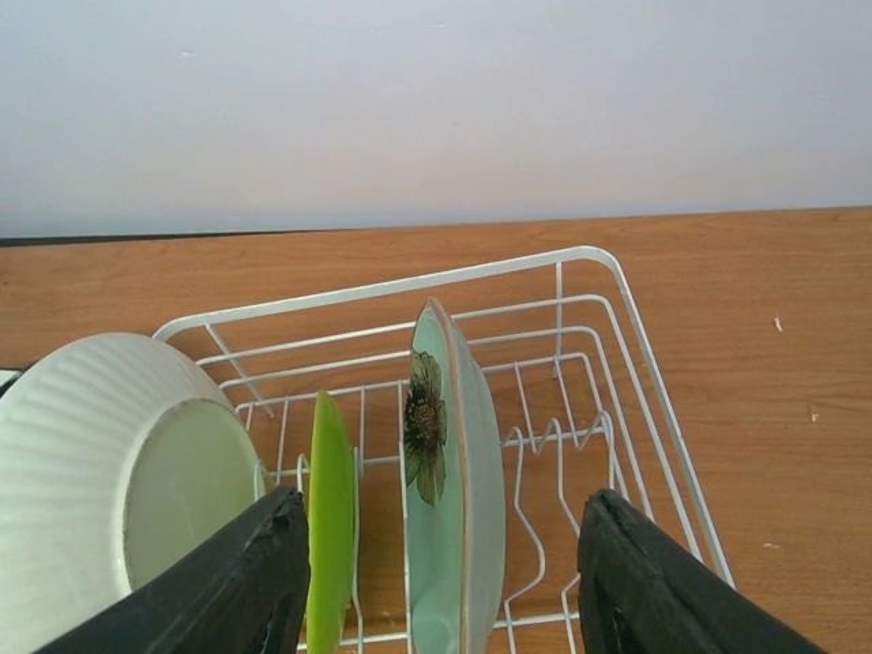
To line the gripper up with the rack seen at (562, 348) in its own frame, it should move 9.6 centimeters right and 14.3 centimeters down.
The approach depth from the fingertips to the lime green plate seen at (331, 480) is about 12.1 centimeters.
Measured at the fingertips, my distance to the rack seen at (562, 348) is 34.8 centimeters.
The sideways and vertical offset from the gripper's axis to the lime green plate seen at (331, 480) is 5.3 centimeters left and 11.2 centimeters down.
